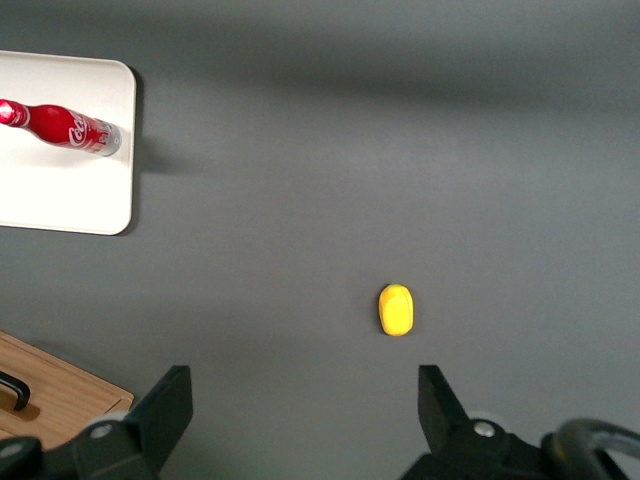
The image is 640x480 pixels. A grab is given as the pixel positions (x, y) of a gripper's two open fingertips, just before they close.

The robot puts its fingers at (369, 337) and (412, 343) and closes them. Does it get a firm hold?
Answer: No

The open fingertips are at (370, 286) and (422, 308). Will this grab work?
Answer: Yes

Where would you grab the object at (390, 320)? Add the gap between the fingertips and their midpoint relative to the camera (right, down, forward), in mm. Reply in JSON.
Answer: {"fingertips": [[371, 307], [415, 306]], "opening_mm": 69, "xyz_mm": [108, 105, 605]}

